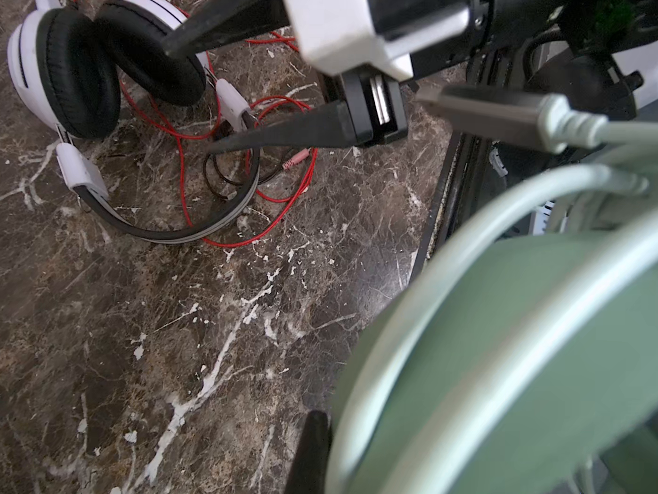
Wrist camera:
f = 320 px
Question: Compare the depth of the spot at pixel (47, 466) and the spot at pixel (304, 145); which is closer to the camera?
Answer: the spot at pixel (304, 145)

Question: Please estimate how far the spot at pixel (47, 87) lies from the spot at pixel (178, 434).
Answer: 288 mm

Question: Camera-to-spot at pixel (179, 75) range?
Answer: 307 mm

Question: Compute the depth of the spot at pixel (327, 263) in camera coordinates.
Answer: 337 mm

